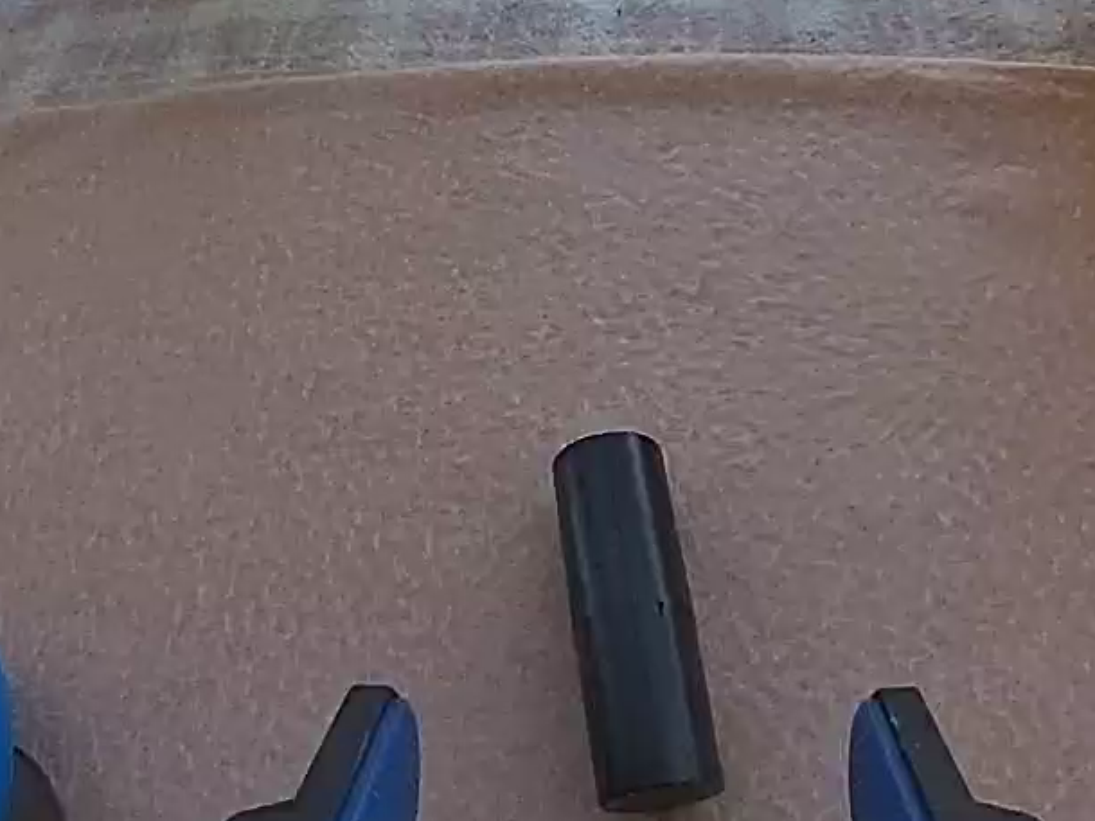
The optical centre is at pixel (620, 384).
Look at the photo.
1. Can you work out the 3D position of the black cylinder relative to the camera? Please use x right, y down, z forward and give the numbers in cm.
(0.1, 2.6, 14.3)
